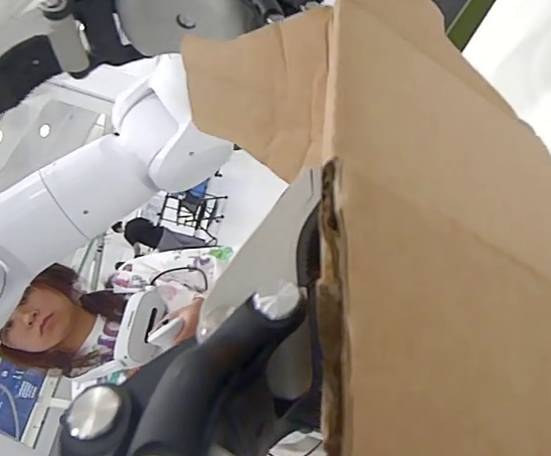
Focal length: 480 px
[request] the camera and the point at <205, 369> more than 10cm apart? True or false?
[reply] False.
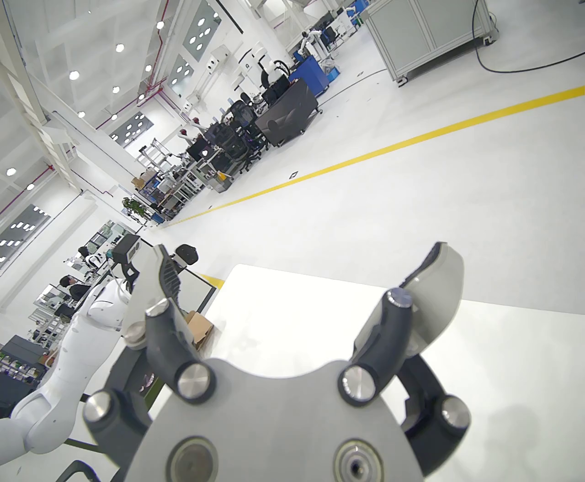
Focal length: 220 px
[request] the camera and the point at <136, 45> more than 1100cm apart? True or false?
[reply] False.
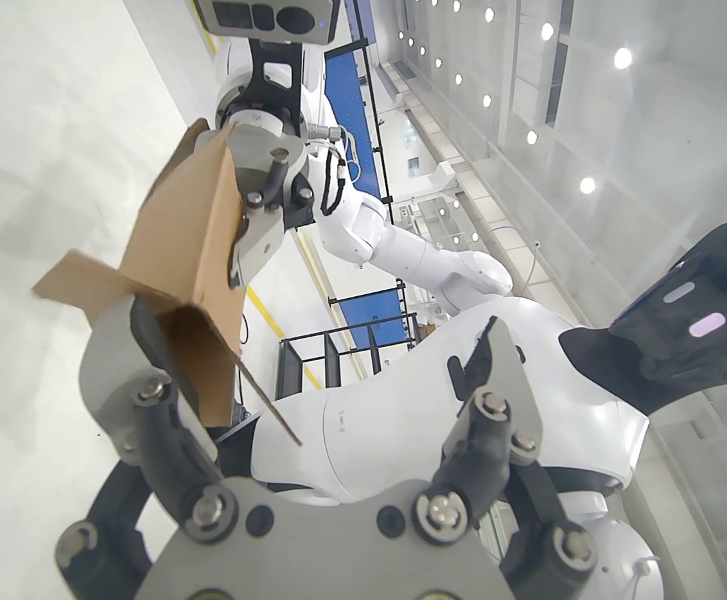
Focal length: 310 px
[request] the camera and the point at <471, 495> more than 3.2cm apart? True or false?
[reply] True.
